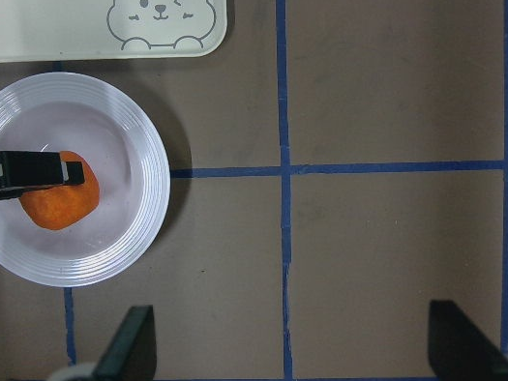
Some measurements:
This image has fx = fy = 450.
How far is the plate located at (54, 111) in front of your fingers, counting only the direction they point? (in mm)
312
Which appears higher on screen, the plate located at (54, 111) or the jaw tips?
the plate located at (54, 111)
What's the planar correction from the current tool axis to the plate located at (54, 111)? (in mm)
221 left, 70 up
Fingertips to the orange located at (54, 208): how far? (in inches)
13.0
